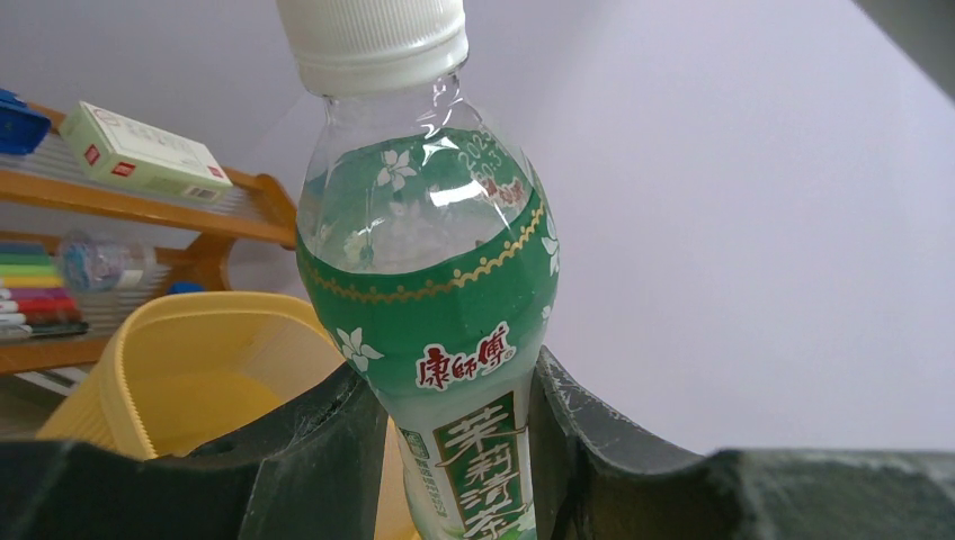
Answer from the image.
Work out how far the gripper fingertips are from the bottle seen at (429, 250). It's 72 mm.
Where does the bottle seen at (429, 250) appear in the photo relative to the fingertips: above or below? The bottle seen at (429, 250) appears above the fingertips in the photo.
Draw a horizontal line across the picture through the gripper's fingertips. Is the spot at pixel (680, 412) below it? Yes.
